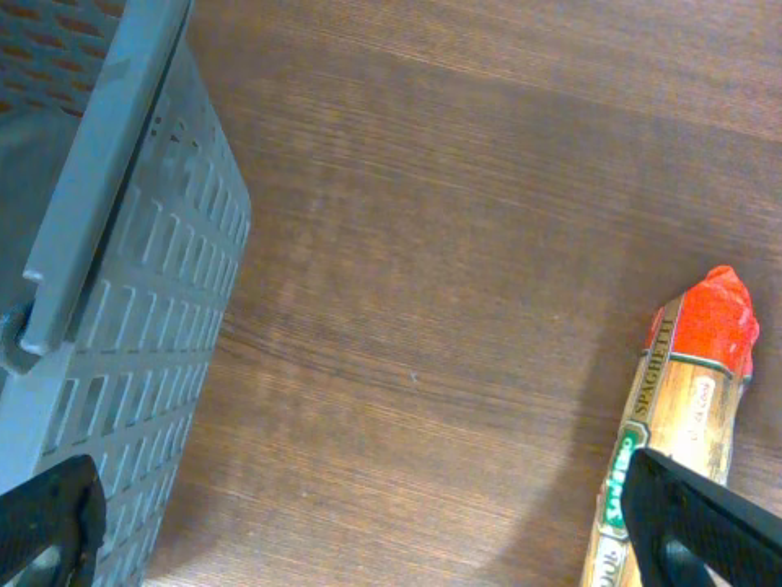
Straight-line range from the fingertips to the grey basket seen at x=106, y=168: 109 millimetres.
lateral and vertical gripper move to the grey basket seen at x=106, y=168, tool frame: Left 71 millimetres / up 40 millimetres.
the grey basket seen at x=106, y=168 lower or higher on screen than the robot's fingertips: Higher.
